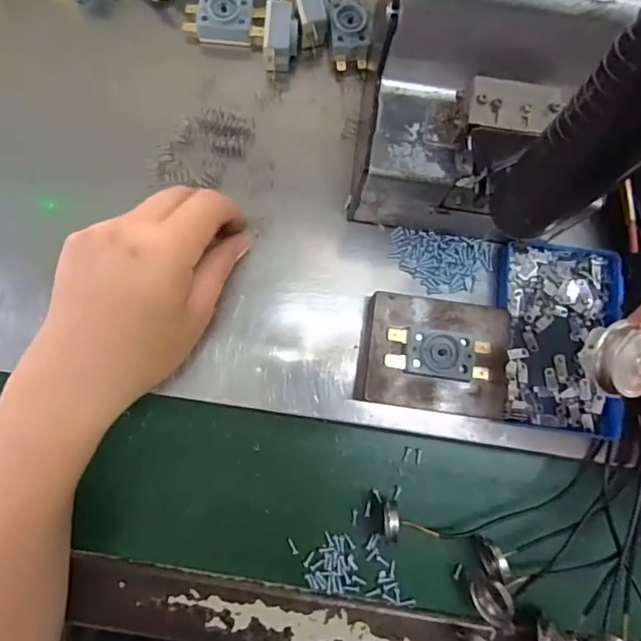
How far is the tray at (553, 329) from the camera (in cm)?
32.1
